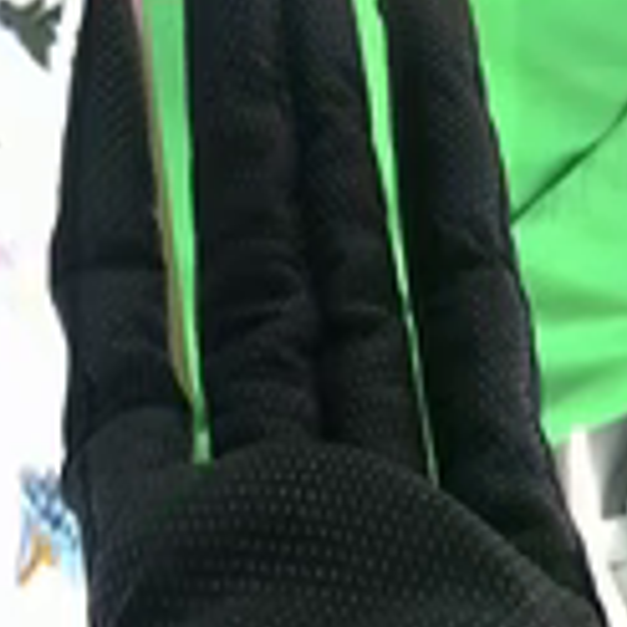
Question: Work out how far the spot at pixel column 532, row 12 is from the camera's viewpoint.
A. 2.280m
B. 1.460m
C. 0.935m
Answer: B

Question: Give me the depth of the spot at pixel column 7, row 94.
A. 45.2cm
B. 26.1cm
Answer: B

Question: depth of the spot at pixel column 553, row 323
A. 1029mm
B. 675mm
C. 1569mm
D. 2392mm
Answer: C

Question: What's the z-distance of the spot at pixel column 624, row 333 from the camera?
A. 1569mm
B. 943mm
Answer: A

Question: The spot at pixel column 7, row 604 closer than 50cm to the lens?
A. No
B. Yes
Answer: B

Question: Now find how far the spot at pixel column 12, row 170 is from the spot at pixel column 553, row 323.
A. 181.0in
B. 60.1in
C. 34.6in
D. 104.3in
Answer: B

